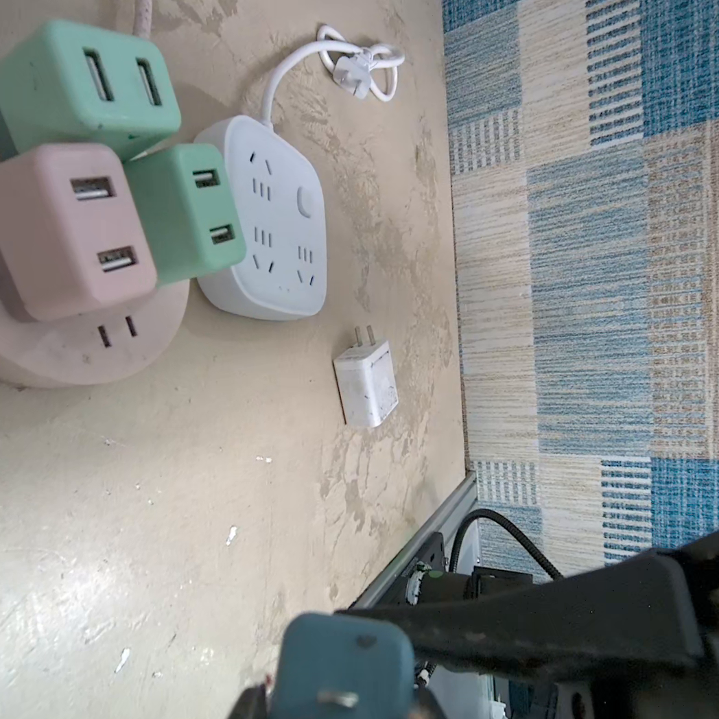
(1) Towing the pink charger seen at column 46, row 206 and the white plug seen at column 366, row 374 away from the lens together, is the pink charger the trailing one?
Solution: yes
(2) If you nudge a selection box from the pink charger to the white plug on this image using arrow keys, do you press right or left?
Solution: right
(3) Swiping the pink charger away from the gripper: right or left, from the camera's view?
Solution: left
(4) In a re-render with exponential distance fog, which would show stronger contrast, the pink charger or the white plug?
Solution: the pink charger
